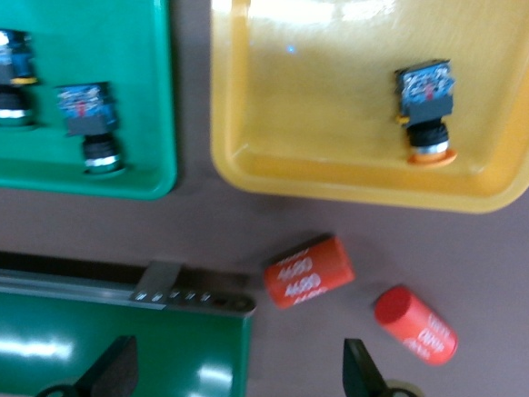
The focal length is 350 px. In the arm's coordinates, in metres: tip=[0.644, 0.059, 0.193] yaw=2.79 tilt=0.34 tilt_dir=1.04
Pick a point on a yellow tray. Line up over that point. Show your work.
Yellow tray: at (305, 102)
Where the gripper would land: (265, 194)
Offset right in the image: about 0.036 m
Offset up in the image: about 0.086 m
Image right, in the arm's axes = (cos(yaw), sin(yaw)) = (cos(2.79), sin(2.79)) = (-0.939, 0.344)
Image up, in the arm's axes = (-sin(yaw), cos(yaw)) = (-0.344, -0.939)
Move = offset right * image right + offset up * image up = 0.036 * (-0.939, 0.344) + 0.086 * (-0.344, -0.939) = (-0.063, -0.068) m
New position = tip + move = (0.644, 0.059) + (-0.063, -0.068) = (0.581, -0.009) m
Length of the move = sqrt((-0.063)^2 + (-0.068)^2) = 0.093 m
Lined up before moving (within 0.02 m)? 0.093 >= 0.02, so no
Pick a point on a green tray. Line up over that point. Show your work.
Green tray: at (87, 41)
Where the gripper would land: (265, 194)
Offset right in the image: about -0.142 m
Offset up in the image: about 0.135 m
Image right, in the arm's axes = (cos(yaw), sin(yaw)) = (cos(2.79), sin(2.79)) = (-0.939, 0.344)
Image up, in the arm's axes = (-sin(yaw), cos(yaw)) = (-0.344, -0.939)
Move = offset right * image right + offset up * image up = -0.142 * (-0.939, 0.344) + 0.135 * (-0.344, -0.939) = (0.087, -0.176) m
New position = tip + move = (0.644, 0.059) + (0.087, -0.176) = (0.731, -0.117) m
Length of the move = sqrt(0.087^2 + (-0.176)^2) = 0.196 m
Lined up before moving (within 0.02 m)? 0.196 >= 0.02, so no
